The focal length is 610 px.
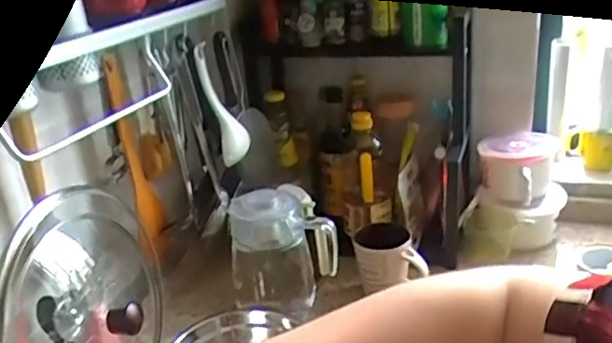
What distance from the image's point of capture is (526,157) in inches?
42.87

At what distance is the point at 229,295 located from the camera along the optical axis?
1032mm

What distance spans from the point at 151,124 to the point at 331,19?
353 millimetres

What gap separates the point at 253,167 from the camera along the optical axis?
105.0 cm

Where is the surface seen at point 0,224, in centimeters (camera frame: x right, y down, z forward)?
(-36.6, 6.3, 73.5)

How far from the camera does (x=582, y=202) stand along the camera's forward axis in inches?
46.68

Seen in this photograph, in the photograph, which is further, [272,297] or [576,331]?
[272,297]

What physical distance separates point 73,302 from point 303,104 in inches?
24.81

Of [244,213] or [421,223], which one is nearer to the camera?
[244,213]

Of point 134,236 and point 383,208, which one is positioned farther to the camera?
point 383,208

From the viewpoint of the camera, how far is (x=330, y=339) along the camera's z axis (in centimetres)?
32.5

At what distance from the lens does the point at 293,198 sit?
0.92 meters

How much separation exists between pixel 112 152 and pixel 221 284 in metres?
0.30

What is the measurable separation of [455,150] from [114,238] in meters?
0.55

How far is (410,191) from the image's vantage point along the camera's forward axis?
106.3cm

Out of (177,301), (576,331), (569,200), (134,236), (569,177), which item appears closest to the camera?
(576,331)

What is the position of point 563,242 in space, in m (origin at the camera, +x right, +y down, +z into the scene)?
(0.476, 0.132, 1.135)

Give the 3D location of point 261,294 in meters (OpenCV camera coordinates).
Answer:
(-0.068, 0.188, 0.939)

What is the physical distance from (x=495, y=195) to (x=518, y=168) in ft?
0.21

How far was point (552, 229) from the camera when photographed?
1130mm

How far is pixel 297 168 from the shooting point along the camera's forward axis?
3.730 feet

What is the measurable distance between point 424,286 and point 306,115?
3.078 ft

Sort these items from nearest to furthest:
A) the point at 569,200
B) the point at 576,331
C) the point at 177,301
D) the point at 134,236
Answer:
the point at 576,331 → the point at 134,236 → the point at 177,301 → the point at 569,200
